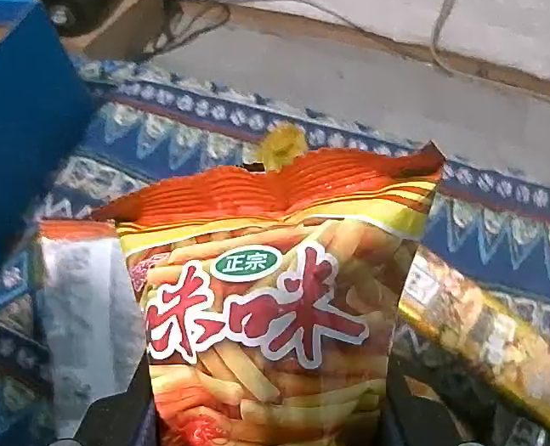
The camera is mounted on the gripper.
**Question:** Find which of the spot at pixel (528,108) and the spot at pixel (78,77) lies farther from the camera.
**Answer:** the spot at pixel (528,108)

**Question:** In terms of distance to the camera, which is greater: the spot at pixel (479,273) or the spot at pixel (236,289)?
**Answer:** the spot at pixel (479,273)

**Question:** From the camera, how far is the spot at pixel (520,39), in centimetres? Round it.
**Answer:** 79 centimetres

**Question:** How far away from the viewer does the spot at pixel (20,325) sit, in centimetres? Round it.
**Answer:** 29 centimetres

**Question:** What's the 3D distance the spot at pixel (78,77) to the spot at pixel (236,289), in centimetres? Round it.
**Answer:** 31 centimetres

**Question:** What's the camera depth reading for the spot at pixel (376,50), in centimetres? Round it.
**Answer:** 93 centimetres

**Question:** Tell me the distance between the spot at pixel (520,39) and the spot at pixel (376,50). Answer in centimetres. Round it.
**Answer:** 27 centimetres

